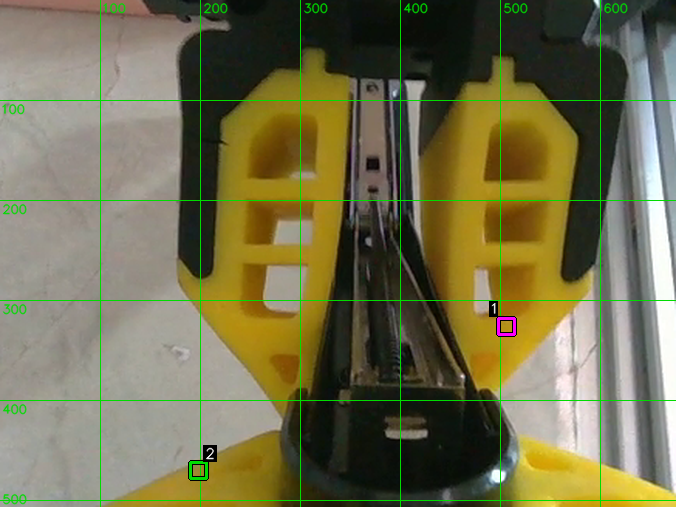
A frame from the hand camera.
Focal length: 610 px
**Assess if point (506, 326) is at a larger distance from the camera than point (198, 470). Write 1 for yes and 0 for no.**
1

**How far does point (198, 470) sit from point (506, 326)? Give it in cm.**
Best guess: 5.5 cm.

